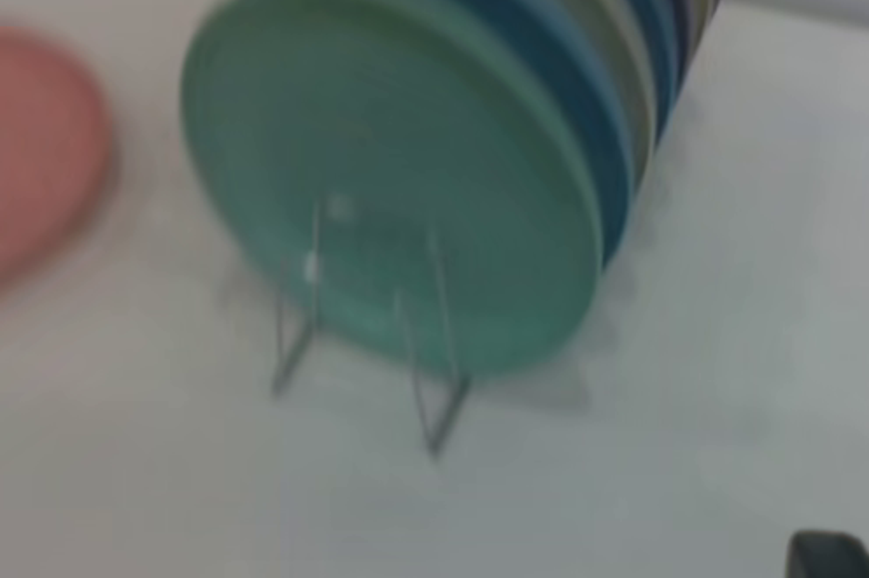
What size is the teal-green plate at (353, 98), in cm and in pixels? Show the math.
True span ≈ 19.4 cm
Opposite edges: (230, 4), (564, 338)
Apparent span = √((564 - 230)² + (338 - 4)²) = 472 px
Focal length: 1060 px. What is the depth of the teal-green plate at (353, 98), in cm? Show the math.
Depth = focal length × true span / apparent span = 1060 × 19.4 / 472 = 43.6 cm
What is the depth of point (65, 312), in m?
0.541
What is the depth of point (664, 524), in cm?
49.6
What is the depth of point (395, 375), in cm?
53.4
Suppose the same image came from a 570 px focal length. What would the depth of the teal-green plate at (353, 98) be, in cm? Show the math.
Depth = focal length × true span / apparent span = 570 × 19.4 / 472 = 23.4 cm
